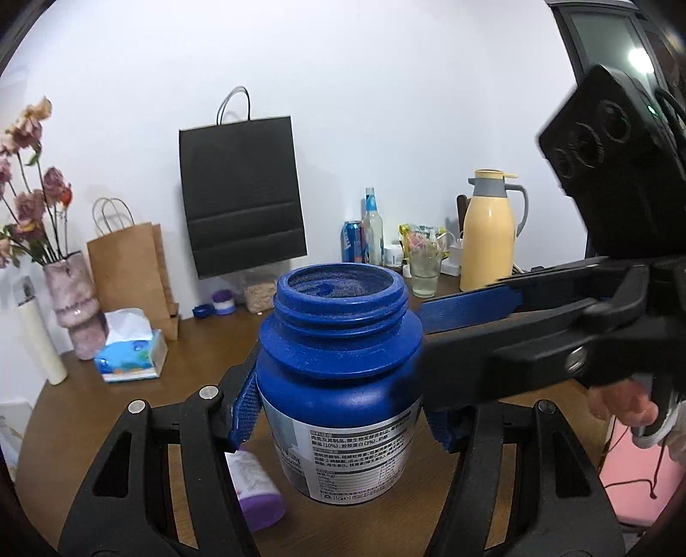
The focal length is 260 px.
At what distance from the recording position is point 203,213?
48.1 centimetres

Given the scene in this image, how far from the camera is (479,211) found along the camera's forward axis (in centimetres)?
55.1

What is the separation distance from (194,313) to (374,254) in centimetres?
56.5

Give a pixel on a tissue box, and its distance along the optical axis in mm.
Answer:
[128, 355], 338 mm

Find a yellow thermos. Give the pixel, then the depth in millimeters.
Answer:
(488, 240), 543 millimeters

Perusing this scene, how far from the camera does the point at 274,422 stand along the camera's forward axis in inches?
3.07

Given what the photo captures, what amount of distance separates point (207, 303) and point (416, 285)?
0.55m

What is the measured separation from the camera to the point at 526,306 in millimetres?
115

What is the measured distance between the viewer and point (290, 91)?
606 millimetres

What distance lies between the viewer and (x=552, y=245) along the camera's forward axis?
104.8 centimetres

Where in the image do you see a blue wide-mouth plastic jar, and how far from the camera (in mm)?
(343,385), 68 mm

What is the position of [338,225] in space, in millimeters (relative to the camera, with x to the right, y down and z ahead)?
(-10, -149, 803)

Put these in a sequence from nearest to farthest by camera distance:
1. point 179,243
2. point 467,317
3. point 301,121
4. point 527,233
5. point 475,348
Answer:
1. point 475,348
2. point 467,317
3. point 179,243
4. point 301,121
5. point 527,233

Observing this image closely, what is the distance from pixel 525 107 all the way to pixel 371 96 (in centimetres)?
89.4

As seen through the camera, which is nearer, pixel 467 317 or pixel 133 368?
pixel 467 317

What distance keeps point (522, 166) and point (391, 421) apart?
145.9 centimetres

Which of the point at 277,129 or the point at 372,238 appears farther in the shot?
the point at 372,238

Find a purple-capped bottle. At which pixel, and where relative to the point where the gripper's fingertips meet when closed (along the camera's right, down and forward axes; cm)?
[257,492], offset (-6.8, 14.2, 1.9)

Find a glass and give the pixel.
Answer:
(424,274)

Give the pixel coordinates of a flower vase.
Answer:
[77, 308]

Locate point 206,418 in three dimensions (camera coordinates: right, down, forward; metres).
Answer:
(-0.039, 0.042, 0.061)

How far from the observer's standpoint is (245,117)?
56.7 centimetres

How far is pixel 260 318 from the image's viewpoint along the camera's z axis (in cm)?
58.8
